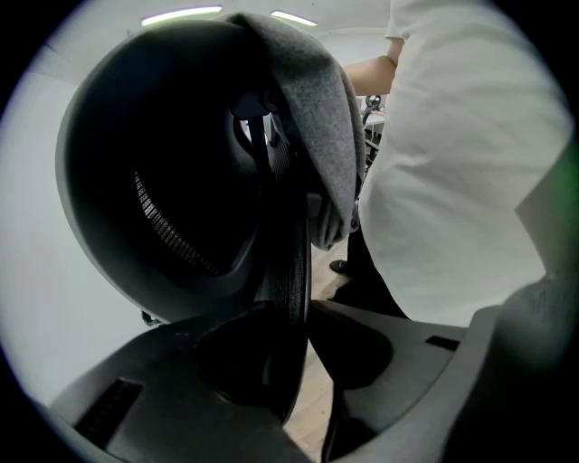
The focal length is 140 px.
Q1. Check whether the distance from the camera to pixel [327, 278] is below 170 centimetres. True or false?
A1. True.

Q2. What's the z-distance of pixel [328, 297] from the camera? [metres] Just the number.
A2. 1.116

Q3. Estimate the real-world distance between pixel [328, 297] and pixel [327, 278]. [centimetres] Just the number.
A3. 17.4

